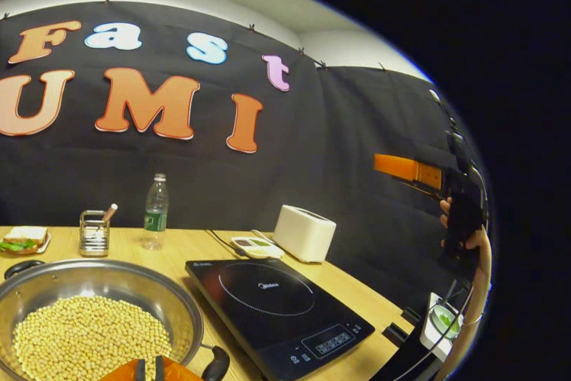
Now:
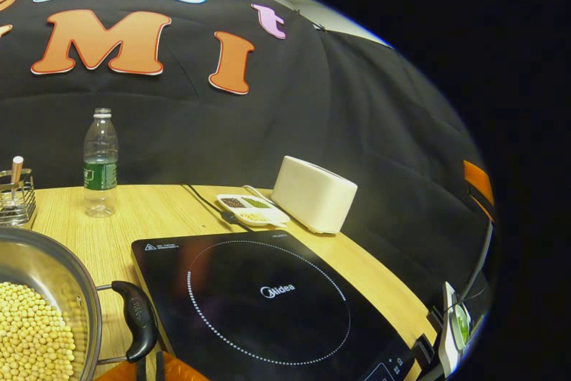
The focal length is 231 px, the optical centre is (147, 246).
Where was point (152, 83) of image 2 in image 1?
[184, 146]
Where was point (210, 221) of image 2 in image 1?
[227, 254]
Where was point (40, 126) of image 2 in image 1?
[100, 176]
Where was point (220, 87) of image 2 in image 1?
[235, 148]
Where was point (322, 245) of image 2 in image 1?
[310, 270]
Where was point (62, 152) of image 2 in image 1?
[116, 198]
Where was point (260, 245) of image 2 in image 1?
[262, 266]
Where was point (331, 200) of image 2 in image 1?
[317, 237]
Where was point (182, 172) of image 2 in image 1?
[205, 219]
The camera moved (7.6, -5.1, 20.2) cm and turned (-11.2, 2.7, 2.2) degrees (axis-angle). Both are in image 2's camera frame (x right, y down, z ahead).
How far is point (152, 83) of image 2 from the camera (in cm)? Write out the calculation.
In image 1: (184, 146)
Lens distortion: too large to triangulate
Depth by eye: about 50.4 cm
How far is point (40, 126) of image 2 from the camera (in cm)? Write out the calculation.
In image 1: (100, 176)
Lens distortion: too large to triangulate
Depth by eye: about 51.9 cm
